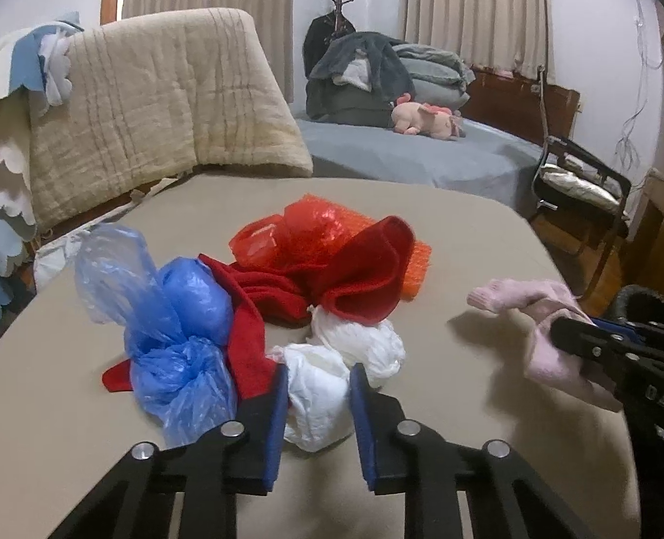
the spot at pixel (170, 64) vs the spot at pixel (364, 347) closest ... The spot at pixel (364, 347).
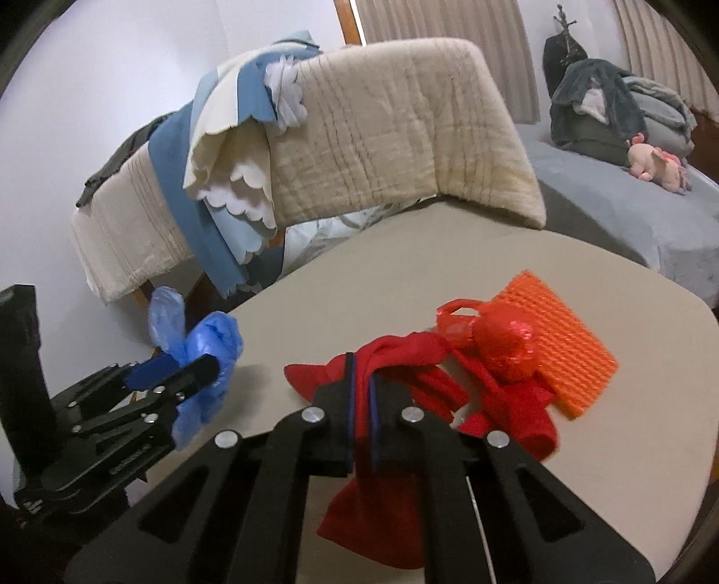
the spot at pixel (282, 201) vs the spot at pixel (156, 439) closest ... The spot at pixel (156, 439).
